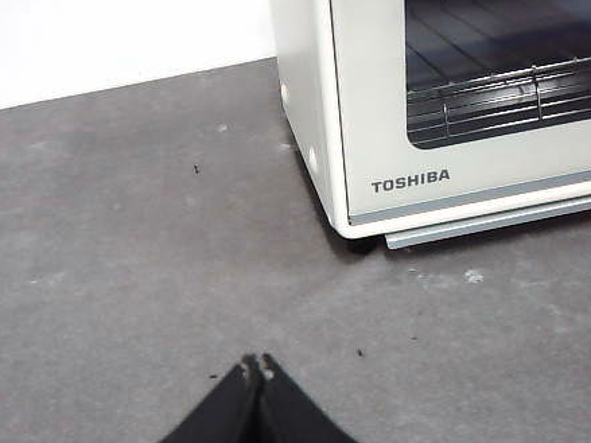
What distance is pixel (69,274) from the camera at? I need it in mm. 388 mm
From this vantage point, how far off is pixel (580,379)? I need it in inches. 10.5 in
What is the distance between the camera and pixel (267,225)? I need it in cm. 40.9 cm
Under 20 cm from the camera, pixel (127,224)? nope
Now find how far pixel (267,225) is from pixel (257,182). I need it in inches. 2.6 in
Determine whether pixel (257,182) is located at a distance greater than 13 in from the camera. yep
